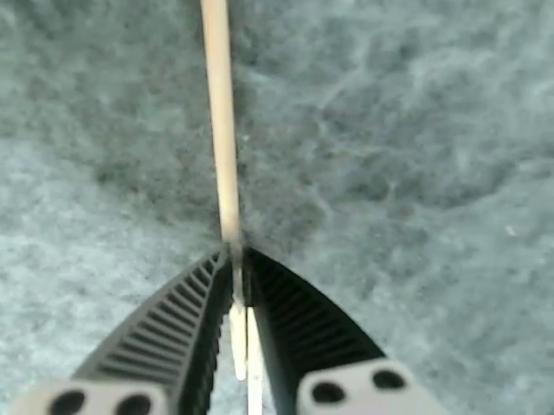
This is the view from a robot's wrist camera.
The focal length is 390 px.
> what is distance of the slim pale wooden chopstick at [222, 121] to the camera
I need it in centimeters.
10.5
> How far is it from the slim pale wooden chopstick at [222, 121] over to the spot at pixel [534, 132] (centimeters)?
8.6
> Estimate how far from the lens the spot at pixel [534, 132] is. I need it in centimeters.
10.9
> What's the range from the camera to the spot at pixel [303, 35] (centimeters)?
9.3
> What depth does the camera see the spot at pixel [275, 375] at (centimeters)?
8.8
